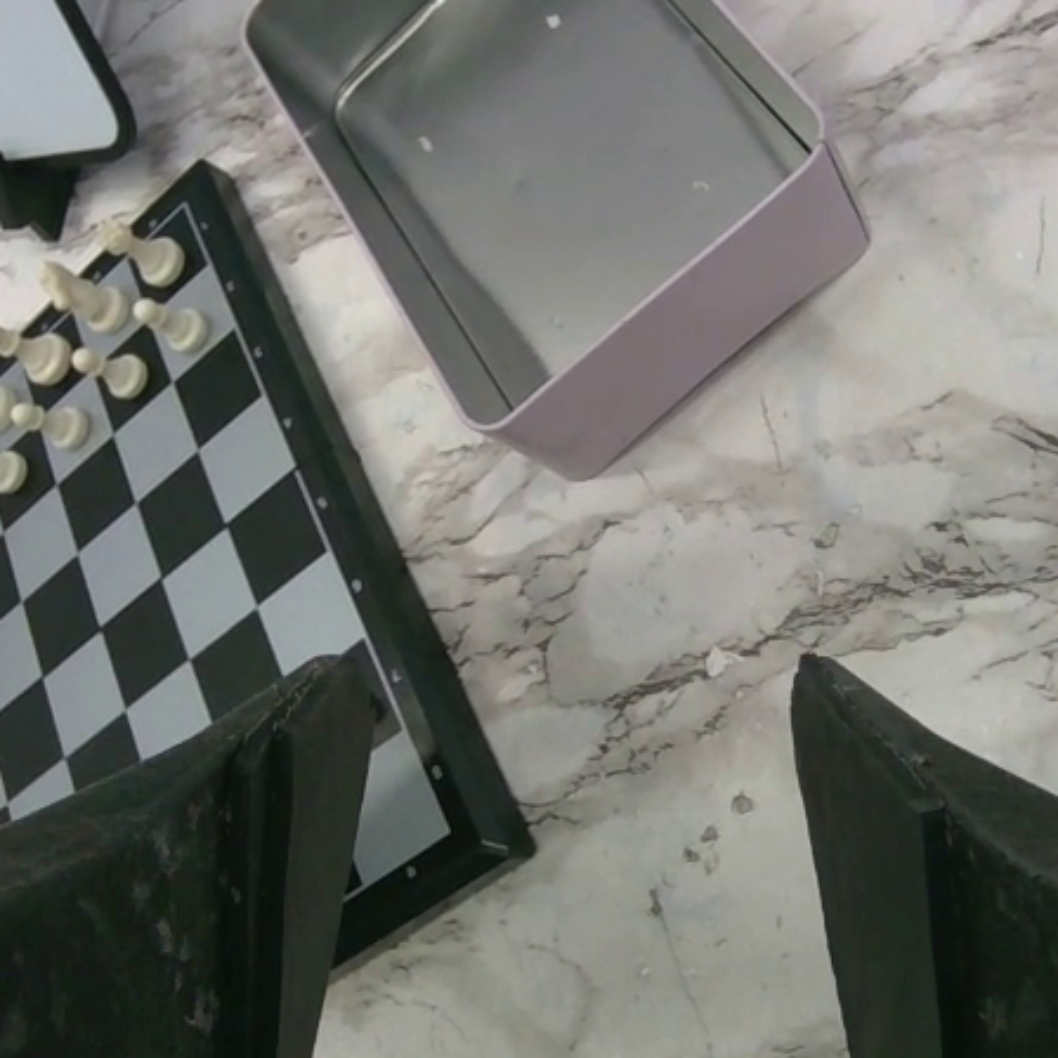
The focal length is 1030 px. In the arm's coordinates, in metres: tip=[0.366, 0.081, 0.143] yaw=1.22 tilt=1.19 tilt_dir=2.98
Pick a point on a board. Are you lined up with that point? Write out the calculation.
Board: pixel (192, 565)
Where the gripper would land, going straight down: (808, 747)
Error right in the picture ≈ -0.198 m
Error up in the picture ≈ 0.067 m
Picture right, in the arm's axes = (cos(yaw), sin(yaw)) = (cos(1.22), sin(1.22)) = (0.344, 0.939)
Picture up, in the arm's axes = (-sin(yaw), cos(yaw)) = (-0.939, 0.344)
Move = error right · picture right + error up · picture up = -0.198 · (0.344, 0.939) + 0.067 · (-0.939, 0.344) = (-0.131, -0.163) m
Target = tip + move = (0.366, 0.081) + (-0.131, -0.163) = (0.235, -0.082) m
Length of the move = √((-0.131)² + (-0.163)²) = 0.209 m
Lined up (within 0.02 m)? 0.209 ≥ 0.02, so no
